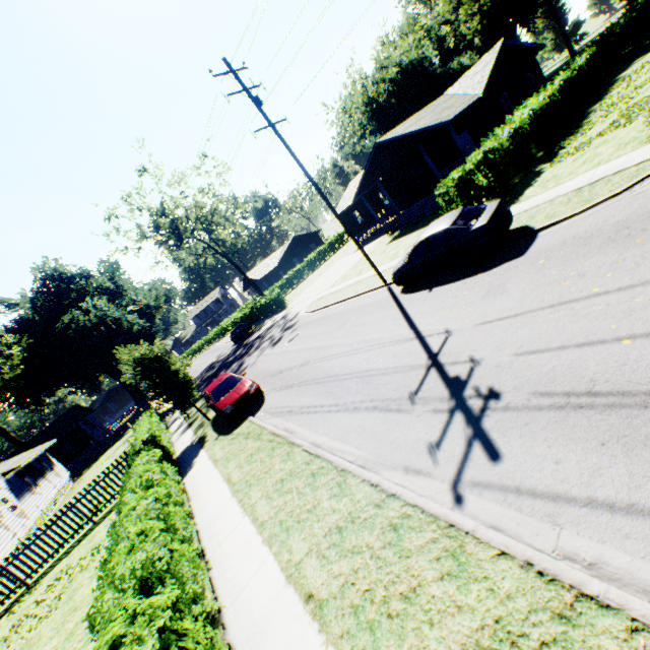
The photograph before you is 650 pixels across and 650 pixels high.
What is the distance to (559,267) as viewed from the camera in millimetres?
7516

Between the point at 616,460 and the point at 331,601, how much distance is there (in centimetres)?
395

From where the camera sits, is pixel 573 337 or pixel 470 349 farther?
pixel 470 349

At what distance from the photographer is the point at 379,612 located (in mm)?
3877

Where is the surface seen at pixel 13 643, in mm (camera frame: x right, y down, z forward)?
(-9982, 10210, 10422)

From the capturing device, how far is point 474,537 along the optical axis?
12.7ft

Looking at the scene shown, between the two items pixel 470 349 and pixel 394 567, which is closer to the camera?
pixel 394 567

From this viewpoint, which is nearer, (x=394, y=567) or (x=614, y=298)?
(x=394, y=567)

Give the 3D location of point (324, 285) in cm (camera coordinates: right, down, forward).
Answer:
(-5, -371, 3088)

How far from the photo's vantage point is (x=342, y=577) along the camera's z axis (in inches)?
180

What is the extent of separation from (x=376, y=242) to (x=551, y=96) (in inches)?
642

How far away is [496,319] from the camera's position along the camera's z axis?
7.48 metres

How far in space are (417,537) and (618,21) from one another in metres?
40.3

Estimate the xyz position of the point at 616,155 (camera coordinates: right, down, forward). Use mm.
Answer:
(9532, -5520, 10609)

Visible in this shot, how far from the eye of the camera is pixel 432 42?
191 ft

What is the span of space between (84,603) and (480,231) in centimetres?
1619

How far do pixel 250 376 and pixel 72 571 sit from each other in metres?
10.9

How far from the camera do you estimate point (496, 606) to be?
3215 millimetres

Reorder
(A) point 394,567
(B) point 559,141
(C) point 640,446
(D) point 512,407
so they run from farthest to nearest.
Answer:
(B) point 559,141
(D) point 512,407
(A) point 394,567
(C) point 640,446

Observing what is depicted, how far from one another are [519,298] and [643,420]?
13.8ft

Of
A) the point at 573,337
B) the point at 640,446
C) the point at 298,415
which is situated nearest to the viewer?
the point at 640,446

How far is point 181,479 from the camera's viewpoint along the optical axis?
12336 mm

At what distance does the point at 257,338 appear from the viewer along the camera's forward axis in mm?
31297
